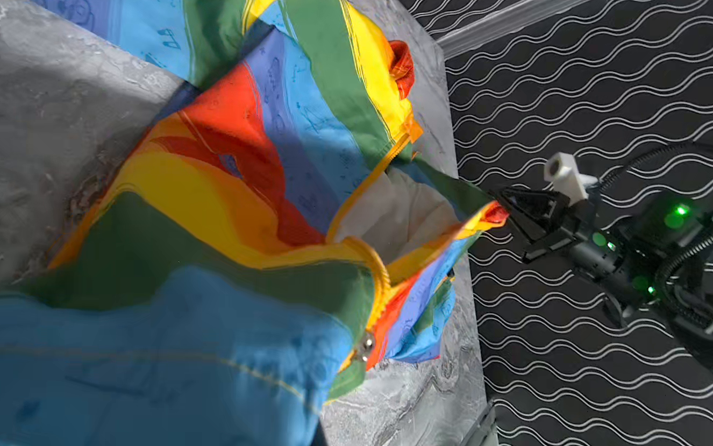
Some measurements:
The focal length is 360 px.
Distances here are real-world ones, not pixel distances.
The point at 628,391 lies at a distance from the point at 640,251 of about 342 mm.
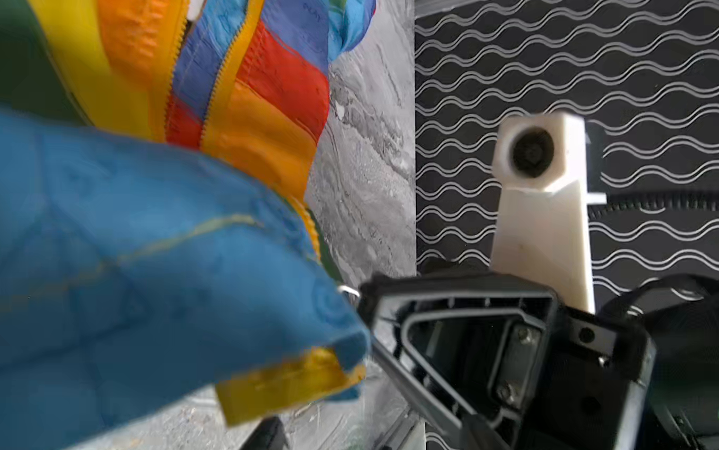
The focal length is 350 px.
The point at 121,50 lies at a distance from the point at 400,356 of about 167 mm.
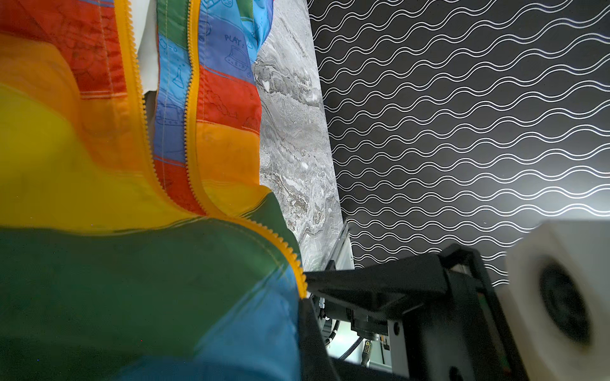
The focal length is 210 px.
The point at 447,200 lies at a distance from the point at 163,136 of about 665 mm.
